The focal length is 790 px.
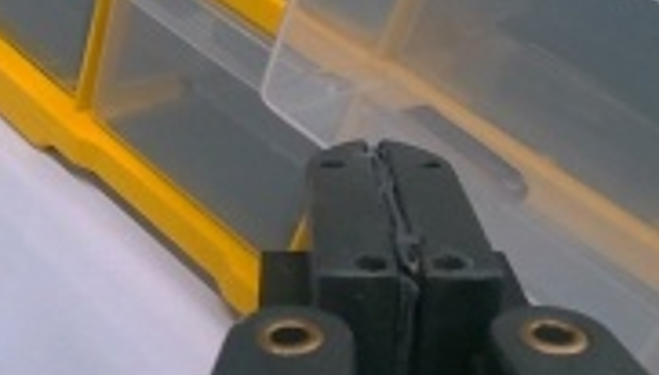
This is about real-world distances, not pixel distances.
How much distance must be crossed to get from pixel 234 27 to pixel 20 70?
130 mm

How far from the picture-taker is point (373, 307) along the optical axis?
8.3cm

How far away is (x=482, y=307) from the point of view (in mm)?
84

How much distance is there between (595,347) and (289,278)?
0.116ft

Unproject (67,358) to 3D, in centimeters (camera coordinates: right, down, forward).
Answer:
(-8.7, 5.7, 26.2)

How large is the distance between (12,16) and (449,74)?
0.819ft

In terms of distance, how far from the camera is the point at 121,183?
0.318 m

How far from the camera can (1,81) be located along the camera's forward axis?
0.343 m

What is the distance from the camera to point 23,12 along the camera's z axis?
344mm

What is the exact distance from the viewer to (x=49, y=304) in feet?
0.910

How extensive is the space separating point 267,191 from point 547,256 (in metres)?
0.130

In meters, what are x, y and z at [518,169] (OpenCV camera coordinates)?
(0.041, -0.004, 0.173)

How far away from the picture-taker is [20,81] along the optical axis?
33.7cm

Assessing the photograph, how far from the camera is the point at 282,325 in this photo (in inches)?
2.97

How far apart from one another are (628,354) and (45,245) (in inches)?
10.41

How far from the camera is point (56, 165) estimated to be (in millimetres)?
339

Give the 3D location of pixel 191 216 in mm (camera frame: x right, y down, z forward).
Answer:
(-53, 11, 305)
